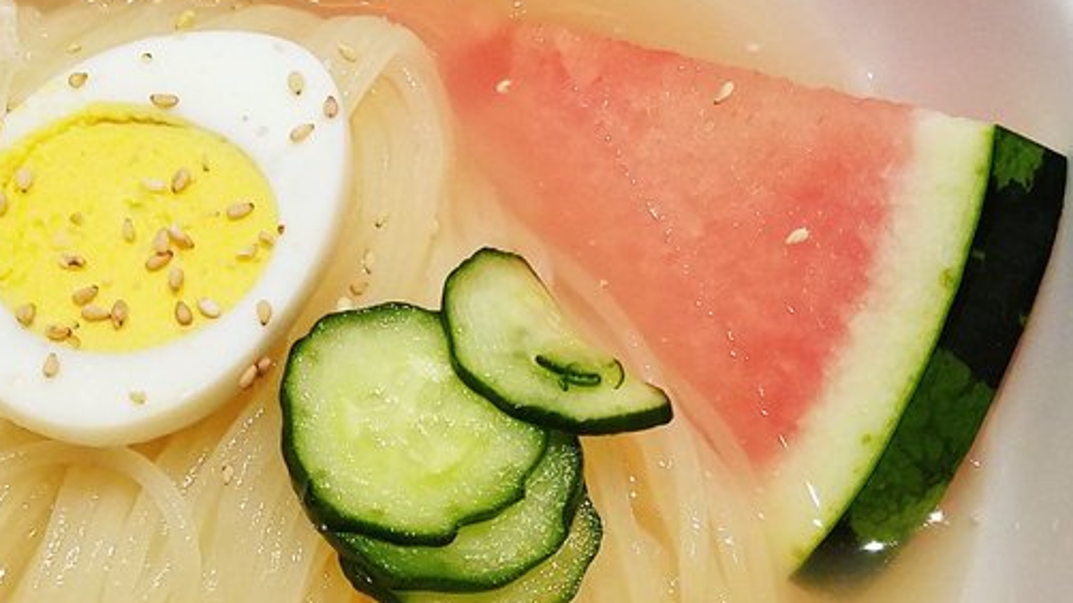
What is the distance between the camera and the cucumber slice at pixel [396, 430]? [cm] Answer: Somewhere near 21.9 cm.
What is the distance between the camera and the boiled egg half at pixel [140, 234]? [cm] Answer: Somewhere near 24.2 cm.
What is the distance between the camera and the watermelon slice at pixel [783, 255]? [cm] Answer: Somewhere near 24.2 cm.
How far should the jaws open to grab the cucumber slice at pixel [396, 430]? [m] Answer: roughly 0.029 m
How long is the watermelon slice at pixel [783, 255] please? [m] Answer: That's around 0.074 m.
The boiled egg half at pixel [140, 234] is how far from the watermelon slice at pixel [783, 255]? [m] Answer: Looks like 0.077 m.
